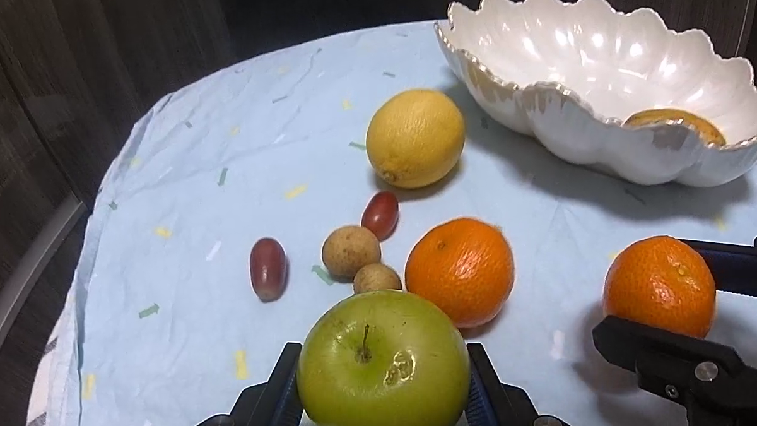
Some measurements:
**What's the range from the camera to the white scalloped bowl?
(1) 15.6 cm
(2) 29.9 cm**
2

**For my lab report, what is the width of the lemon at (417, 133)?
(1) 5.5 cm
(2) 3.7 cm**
1

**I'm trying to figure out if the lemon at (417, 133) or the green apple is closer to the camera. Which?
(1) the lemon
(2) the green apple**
2

